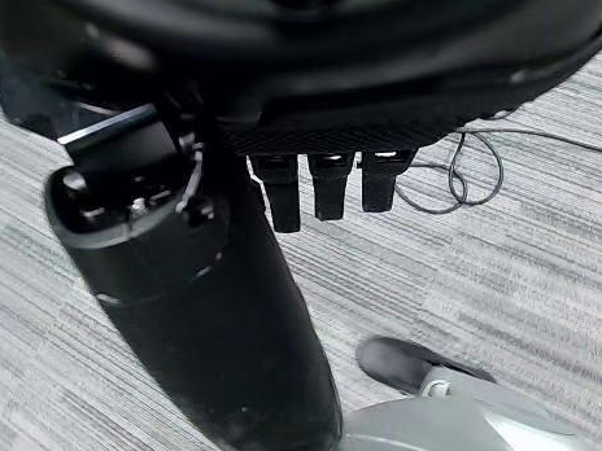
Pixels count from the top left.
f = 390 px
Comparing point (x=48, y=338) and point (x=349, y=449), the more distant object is point (x=48, y=338).
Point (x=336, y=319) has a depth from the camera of 61.7 cm.
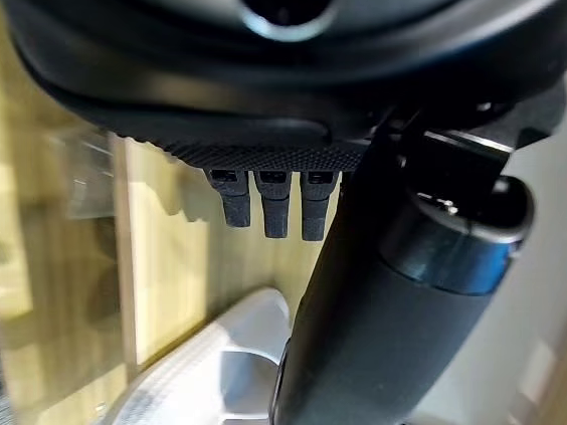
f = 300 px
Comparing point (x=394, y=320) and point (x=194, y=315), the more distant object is point (x=194, y=315).
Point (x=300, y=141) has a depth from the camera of 6.4 cm.
